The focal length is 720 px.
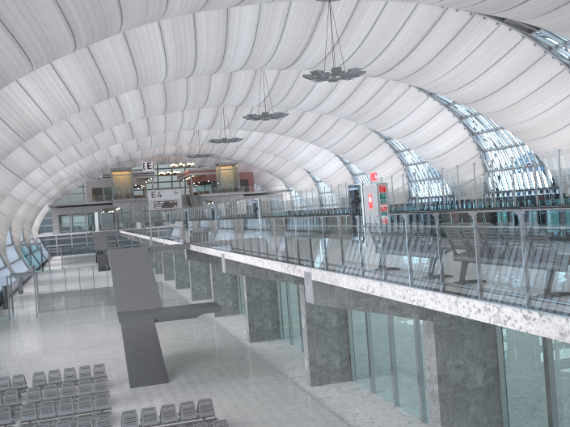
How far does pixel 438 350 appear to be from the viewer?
15836 millimetres

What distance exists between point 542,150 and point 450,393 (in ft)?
156

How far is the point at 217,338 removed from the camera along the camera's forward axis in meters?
36.6

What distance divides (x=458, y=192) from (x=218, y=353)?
15.6 meters

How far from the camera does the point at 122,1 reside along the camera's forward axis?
29.2 metres

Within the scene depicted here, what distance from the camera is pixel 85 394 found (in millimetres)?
24952

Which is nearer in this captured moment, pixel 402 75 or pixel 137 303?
pixel 137 303

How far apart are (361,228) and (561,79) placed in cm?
4579

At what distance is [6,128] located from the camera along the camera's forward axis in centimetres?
4469

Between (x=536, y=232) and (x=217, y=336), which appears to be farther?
(x=217, y=336)

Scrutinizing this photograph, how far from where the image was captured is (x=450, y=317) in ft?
52.3

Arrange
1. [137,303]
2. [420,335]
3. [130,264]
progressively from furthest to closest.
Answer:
[130,264] > [137,303] > [420,335]

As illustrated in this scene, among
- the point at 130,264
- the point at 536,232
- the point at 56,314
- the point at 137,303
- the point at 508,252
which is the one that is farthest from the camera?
the point at 56,314

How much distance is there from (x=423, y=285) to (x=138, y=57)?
38.8 meters

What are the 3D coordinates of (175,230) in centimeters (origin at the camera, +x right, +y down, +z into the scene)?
(-566, 90, 3772)

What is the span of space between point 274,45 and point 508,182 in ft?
107

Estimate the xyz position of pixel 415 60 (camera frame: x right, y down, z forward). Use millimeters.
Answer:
(9581, -11275, 52129)

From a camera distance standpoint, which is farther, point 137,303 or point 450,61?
point 450,61

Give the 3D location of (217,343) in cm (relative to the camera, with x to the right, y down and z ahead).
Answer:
(-324, 630, 3517)

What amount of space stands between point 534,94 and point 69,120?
3833cm

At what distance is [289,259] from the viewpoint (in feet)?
54.7

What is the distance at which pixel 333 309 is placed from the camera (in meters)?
25.8

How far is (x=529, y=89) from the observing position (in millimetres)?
53520
